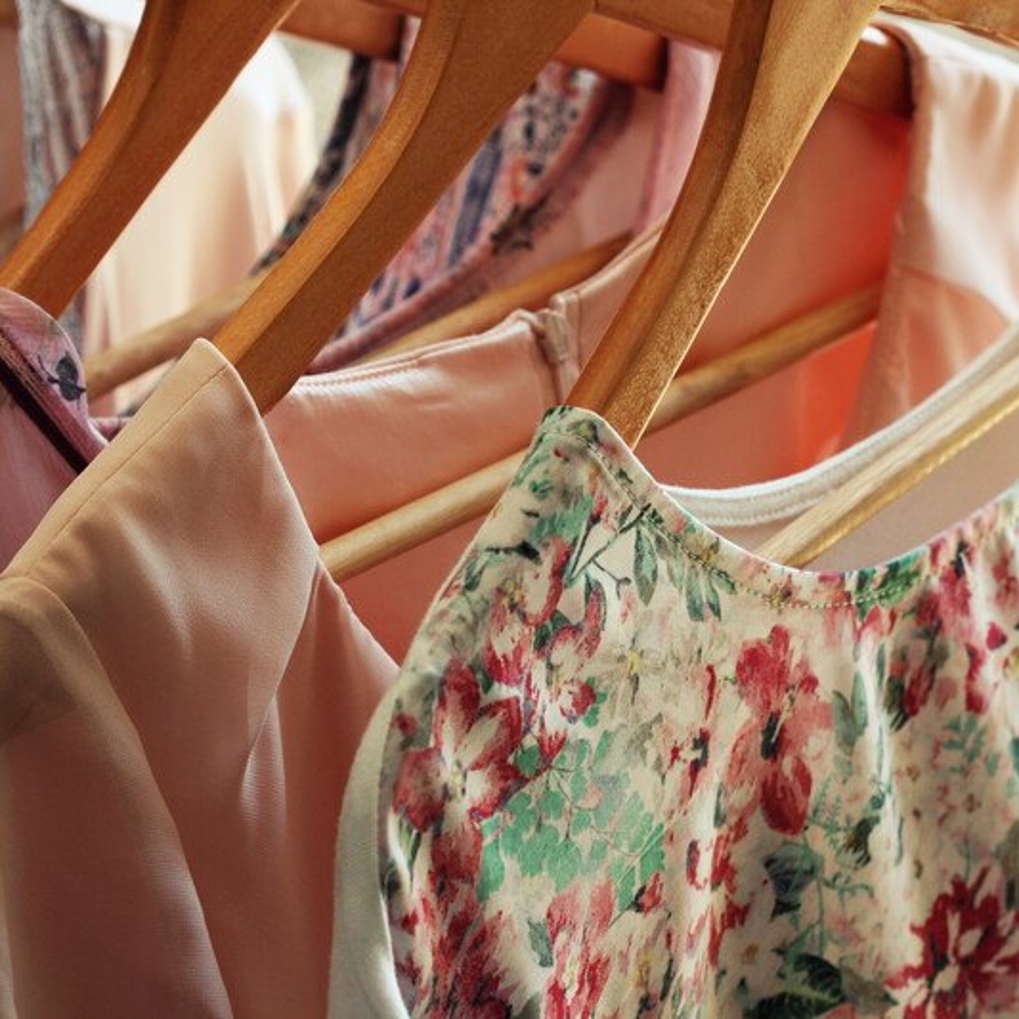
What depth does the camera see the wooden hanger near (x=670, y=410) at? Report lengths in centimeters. 78.1 centimeters
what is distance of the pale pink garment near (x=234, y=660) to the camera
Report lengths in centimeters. 57.2 centimeters
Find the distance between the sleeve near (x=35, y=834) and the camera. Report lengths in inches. 21.8 inches
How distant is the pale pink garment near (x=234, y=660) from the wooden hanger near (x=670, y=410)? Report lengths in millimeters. 247 millimeters
